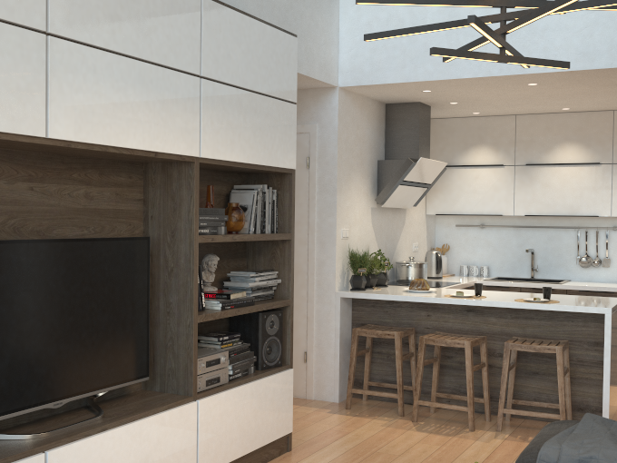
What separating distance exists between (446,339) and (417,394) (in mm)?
441

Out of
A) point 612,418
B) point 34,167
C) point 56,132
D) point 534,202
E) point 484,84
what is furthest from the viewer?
point 534,202

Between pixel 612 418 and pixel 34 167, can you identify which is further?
pixel 612 418

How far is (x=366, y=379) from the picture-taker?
6185 millimetres

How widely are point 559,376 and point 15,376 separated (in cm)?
347

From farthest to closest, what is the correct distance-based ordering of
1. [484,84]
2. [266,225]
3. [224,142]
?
[484,84] → [266,225] → [224,142]

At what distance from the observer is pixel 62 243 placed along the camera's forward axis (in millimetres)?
3359

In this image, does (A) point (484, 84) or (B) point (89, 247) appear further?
(A) point (484, 84)

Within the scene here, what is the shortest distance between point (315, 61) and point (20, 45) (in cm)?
310

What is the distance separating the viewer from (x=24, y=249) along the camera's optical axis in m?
3.18

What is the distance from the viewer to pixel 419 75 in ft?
19.1

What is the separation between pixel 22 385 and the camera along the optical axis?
10.4 feet

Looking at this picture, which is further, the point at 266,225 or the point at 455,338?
the point at 455,338

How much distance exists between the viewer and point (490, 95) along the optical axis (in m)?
6.44

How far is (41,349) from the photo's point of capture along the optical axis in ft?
10.7

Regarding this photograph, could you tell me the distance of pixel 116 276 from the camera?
12.0ft

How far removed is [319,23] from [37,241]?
126 inches

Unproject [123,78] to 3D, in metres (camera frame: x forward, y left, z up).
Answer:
(3.39, 0.78, 0.64)

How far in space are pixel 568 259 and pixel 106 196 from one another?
519 cm

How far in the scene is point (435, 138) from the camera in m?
7.92

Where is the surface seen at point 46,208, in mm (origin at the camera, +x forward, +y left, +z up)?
(3462, 1129, 100)

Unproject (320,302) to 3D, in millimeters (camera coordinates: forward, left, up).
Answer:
(6186, -94, -548)

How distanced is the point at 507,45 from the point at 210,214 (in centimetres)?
178
